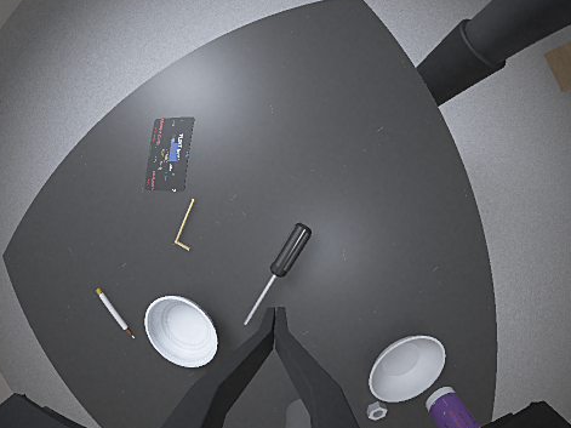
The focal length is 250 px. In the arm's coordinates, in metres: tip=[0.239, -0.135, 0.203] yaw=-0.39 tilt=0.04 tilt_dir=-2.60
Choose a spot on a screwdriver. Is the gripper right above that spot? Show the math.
Screwdriver: at (285, 258)
Going straight down, the gripper lands at: (284, 269)
Gap right in the picture ~ 0.002 m
Gap up in the picture ~ 0.012 m
Picture right, in the arm's axes = (cos(yaw), sin(yaw)) = (cos(-0.39), sin(-0.39)) = (0.925, -0.380)
Picture up, in the arm's axes = (-sin(yaw), cos(yaw)) = (0.380, 0.925)
Move = gap right * picture right + gap up * picture up = 0.002 * (0.925, -0.380) + 0.012 * (0.380, 0.925) = (0.006, 0.010) m
Goal = tip + move = (0.239, -0.135) + (0.006, 0.010) = (0.245, -0.125) m
Distance to move = sqrt(0.006**2 + 0.010**2) = 0.012 m
Lined up (within 0.02 m)? 0.012 < 0.02, so yes
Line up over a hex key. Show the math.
Hex key: at (183, 227)
Going straight down, the gripper lands at: (284, 269)
Gap right in the picture ~ -0.110 m
Gap up in the picture ~ 0.046 m
Picture right, in the arm's axes = (cos(yaw), sin(yaw)) = (cos(-0.39), sin(-0.39)) = (0.925, -0.380)
Picture up, in the arm's axes = (-sin(yaw), cos(yaw)) = (0.380, 0.925)
Move = gap right * picture right + gap up * picture up = -0.110 * (0.925, -0.380) + 0.046 * (0.380, 0.925) = (-0.084, 0.084) m
Goal = tip + move = (0.239, -0.135) + (-0.084, 0.084) = (0.155, -0.051) m
Distance to move = sqrt((-0.084)**2 + 0.084**2) = 0.119 m
Already lined up (within 0.02 m)? 0.119 >= 0.02, so no
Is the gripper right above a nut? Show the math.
Nut: at (373, 407)
Going straight down, the gripper lands at: (284, 269)
Gap right in the picture ~ 0.118 m
Gap up in the picture ~ -0.215 m
Picture right, in the arm's axes = (cos(yaw), sin(yaw)) = (cos(-0.39), sin(-0.39)) = (0.925, -0.380)
Picture up, in the arm's axes = (-sin(yaw), cos(yaw)) = (0.380, 0.925)
Move = gap right * picture right + gap up * picture up = 0.118 * (0.925, -0.380) + (-0.215) * (0.380, 0.925) = (0.027, -0.244) m
Goal = tip + move = (0.239, -0.135) + (0.027, -0.244) = (0.266, -0.379) m
Distance to move = sqrt(0.027**2 + (-0.244)**2) = 0.245 m
Lined up (within 0.02 m)? 0.245 >= 0.02, so no
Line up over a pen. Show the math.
Pen: at (113, 310)
Going straight down, the gripper lands at: (284, 269)
Gap right in the picture ~ -0.239 m
Gap up in the picture ~ -0.059 m
Picture right, in the arm's axes = (cos(yaw), sin(yaw)) = (cos(-0.39), sin(-0.39)) = (0.925, -0.380)
Picture up, in the arm's axes = (-sin(yaw), cos(yaw)) = (0.380, 0.925)
Move = gap right * picture right + gap up * picture up = -0.239 * (0.925, -0.380) + (-0.059) * (0.380, 0.925) = (-0.243, 0.036) m
Goal = tip + move = (0.239, -0.135) + (-0.243, 0.036) = (-0.004, -0.099) m
Distance to move = sqrt((-0.243)**2 + 0.036**2) = 0.246 m
Already lined up (within 0.02 m)? 0.246 >= 0.02, so no
